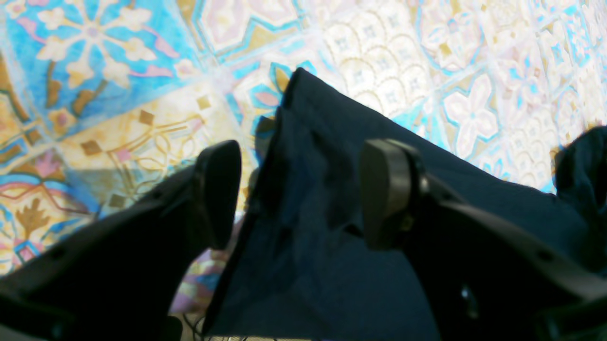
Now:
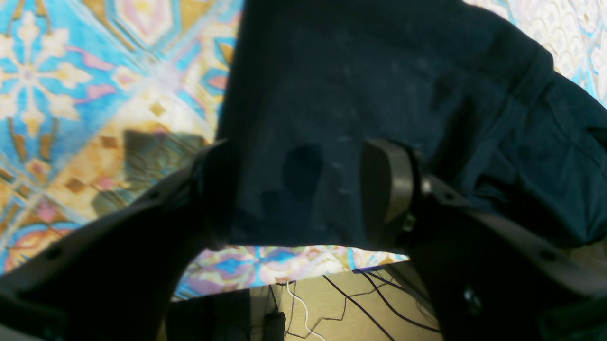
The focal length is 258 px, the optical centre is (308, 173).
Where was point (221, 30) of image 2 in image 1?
[279, 58]
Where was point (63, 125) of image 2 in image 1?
[110, 88]
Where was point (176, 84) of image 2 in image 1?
[228, 87]
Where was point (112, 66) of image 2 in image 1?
[178, 56]
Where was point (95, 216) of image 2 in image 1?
[97, 187]
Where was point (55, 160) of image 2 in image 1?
[84, 117]
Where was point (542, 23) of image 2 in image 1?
[519, 134]
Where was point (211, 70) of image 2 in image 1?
[261, 85]
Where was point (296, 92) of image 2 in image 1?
[330, 123]
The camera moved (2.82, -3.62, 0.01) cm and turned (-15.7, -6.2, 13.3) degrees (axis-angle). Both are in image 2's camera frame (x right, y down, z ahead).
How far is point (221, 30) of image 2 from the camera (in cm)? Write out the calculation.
Same point in image 1: (279, 58)
Lens distortion: small
Without the rotation = (279, 58) rotated by (15.7, 6.2, -13.3) degrees = (265, -29)
Parallax in y = -29 - 30 = -59 px
Pixels from centre = -29 - 173 = -202 px
Depth = (focal length × move down - pixels from centre × move ahead) / parallax = (258 × (-3.62) - (-202) × 0.01) / (-59) = (-933.96 - (-2.02)) / (-59) = -931.94 / (-59) = 15.8 cm
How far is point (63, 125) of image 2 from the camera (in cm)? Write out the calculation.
Same point in image 1: (110, 88)
Lens distortion: small
Without the rotation = (110, 88) rotated by (15.7, 6.2, -13.3) degrees = (111, 61)
Parallax in y = 61 - 125 = -64 px
Pixels from centre = 61 - 173 = -112 px
Depth = (focal length × move down - pixels from centre × move ahead) / parallax = (258 × (-3.62) - (-112) × 0.01) / (-64) = (-933.96 - (-1.12)) / (-64) = -932.84 / (-64) = 14.6 cm
